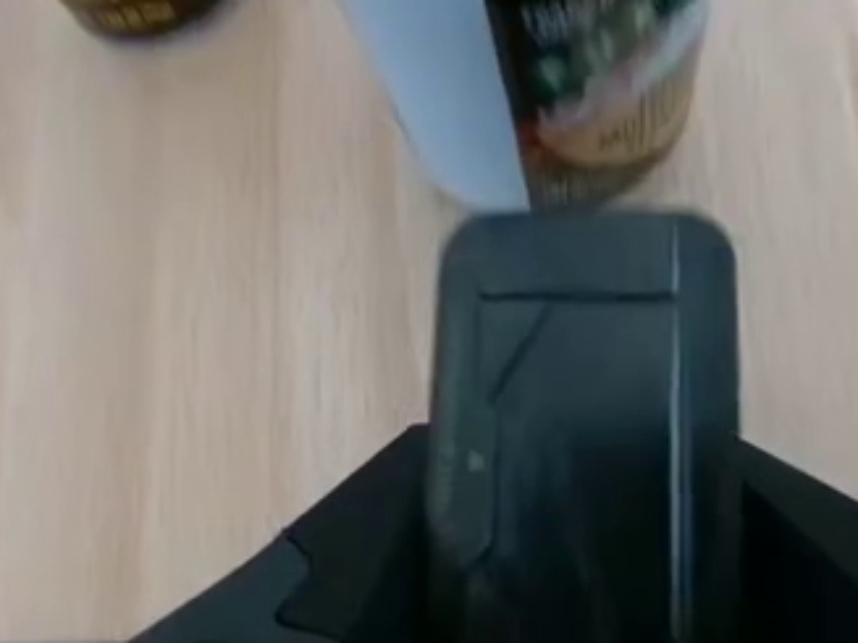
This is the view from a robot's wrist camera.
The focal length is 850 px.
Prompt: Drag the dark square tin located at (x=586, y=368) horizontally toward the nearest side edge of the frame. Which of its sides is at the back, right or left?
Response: left

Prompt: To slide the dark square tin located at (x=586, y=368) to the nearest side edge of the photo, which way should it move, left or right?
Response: right

